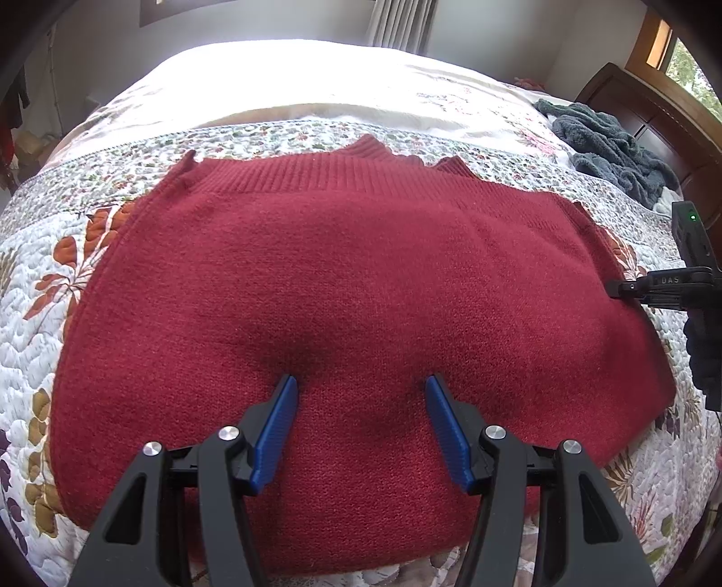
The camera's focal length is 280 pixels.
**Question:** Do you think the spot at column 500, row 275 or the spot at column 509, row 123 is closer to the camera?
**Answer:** spot at column 500, row 275

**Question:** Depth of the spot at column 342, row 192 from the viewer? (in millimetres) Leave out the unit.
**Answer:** 186

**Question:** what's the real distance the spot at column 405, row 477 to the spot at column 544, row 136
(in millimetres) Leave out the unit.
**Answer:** 774

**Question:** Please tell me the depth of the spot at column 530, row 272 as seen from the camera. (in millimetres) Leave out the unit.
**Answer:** 172

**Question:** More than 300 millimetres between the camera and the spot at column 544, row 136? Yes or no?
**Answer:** Yes.

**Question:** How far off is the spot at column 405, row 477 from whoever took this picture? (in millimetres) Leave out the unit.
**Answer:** 96

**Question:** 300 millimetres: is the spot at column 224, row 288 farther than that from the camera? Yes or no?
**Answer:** No.

